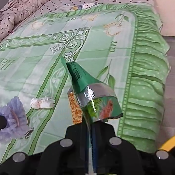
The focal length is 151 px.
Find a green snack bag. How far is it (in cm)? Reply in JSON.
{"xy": [95, 97], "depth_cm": 10.9}
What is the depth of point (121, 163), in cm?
6.5
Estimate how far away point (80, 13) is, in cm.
90.6
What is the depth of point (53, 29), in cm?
84.4
